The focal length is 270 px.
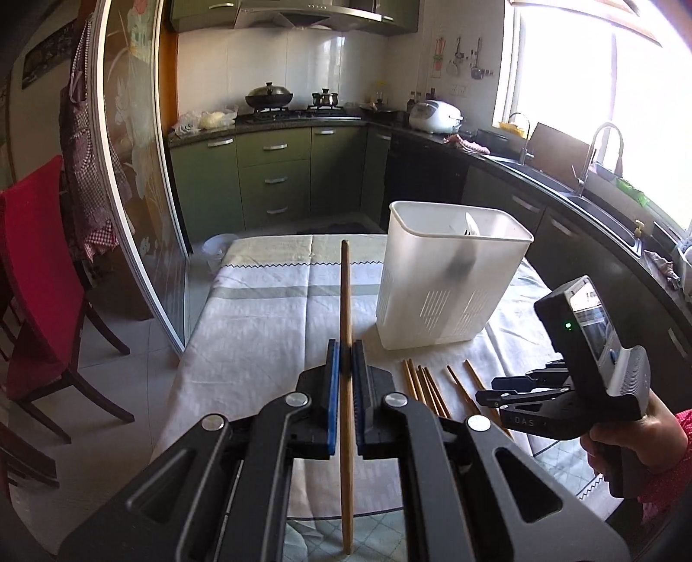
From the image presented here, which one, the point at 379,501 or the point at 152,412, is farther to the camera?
the point at 152,412

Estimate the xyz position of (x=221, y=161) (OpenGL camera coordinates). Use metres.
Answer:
(-0.720, 0.716, -1.340)

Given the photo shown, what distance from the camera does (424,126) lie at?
1.32 metres

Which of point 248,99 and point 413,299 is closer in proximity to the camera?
point 413,299

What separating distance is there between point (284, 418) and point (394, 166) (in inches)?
63.29

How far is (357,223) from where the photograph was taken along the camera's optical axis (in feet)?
6.47

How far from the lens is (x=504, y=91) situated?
43.88 inches

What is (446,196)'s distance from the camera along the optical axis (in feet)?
3.87

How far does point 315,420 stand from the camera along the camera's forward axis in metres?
0.07

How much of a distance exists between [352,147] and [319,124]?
29.3 centimetres

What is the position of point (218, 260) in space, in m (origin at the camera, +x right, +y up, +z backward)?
(-0.676, 0.121, -1.328)

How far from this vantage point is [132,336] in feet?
3.48

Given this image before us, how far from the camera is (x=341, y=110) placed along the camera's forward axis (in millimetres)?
1671

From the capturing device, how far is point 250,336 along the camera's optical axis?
0.999ft

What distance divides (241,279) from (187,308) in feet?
3.57

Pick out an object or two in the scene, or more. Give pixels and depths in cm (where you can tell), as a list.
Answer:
- single chopstick [346, 311]
- white slotted utensil holder [450, 277]: 22.9 cm

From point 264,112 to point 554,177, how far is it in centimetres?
180.3

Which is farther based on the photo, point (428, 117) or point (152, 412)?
point (428, 117)
